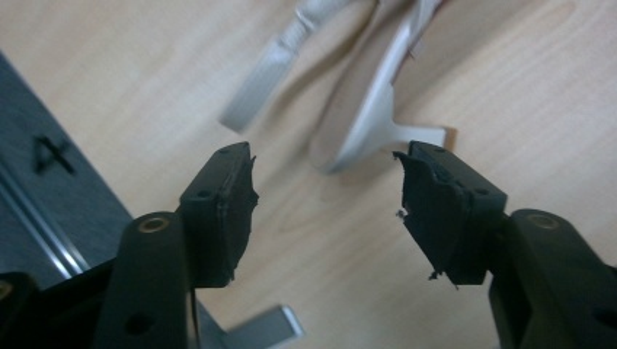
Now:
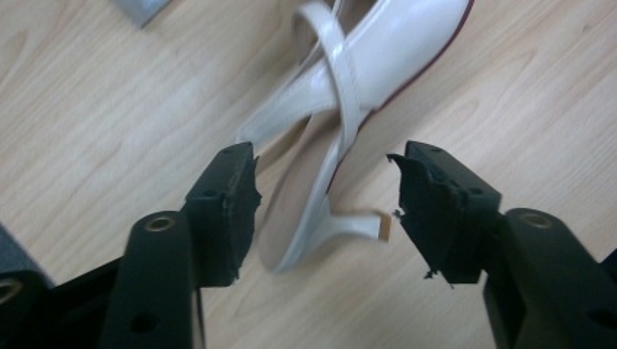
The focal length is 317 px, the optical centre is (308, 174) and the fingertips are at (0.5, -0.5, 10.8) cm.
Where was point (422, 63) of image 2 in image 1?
out of view
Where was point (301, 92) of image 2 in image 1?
out of view
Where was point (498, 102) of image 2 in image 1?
[601, 5]
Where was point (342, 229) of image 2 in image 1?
[403, 137]
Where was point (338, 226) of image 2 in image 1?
[399, 133]
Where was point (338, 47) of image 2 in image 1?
out of view
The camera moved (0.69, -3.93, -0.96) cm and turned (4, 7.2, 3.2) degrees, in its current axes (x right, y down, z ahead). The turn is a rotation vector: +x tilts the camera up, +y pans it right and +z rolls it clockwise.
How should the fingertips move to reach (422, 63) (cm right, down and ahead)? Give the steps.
In image 1: out of view, so can't triangulate
Depth by eye: about 13.8 cm
Right of the camera = (x - centre x) * depth / focal length = (422 - 308) * 13.8 / 317 = 5.0 cm
Down from the camera = (y - centre y) * depth / focal length = (63 - 174) * 13.8 / 317 = -4.8 cm
Offset = (right, down, depth) - fingertips = (5.0, -4.8, 13.8) - (0.5, -0.5, 10.8) = (4.5, -4.3, 3.0) cm
Would the fingertips close on that exact spot? no
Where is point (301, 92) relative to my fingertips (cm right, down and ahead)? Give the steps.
In image 1: out of view, so can't triangulate
Depth by eye: about 12.9 cm
Right of the camera = (x - centre x) * depth / focal length = (301 - 308) * 12.9 / 317 = -0.3 cm
Down from the camera = (y - centre y) * depth / focal length = (92 - 174) * 12.9 / 317 = -3.3 cm
Offset = (right, down, depth) - fingertips = (-0.3, -3.3, 12.9) - (0.5, -0.5, 10.8) = (-0.8, -2.8, 2.1) cm
Would the fingertips close on that exact spot? no
